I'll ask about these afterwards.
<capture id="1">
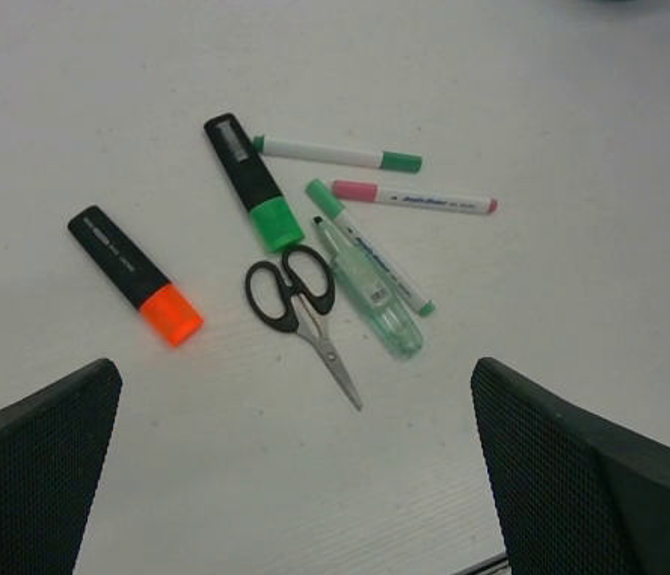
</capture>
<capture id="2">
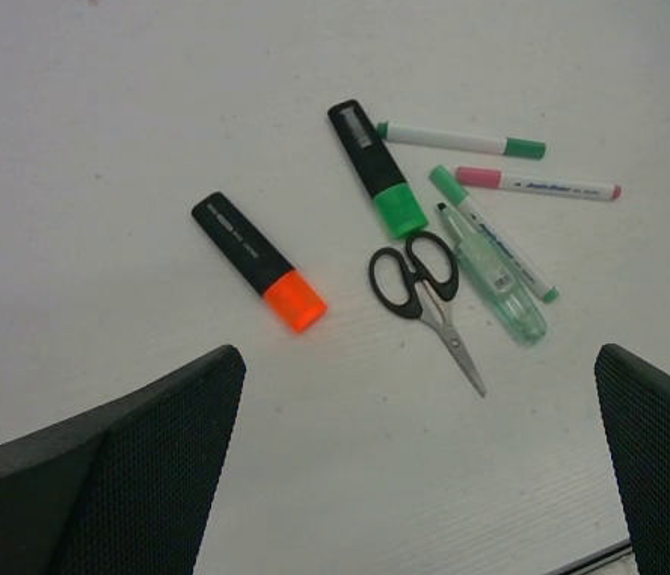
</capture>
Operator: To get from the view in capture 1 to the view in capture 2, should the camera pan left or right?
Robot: Left
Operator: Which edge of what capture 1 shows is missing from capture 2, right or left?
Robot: Right
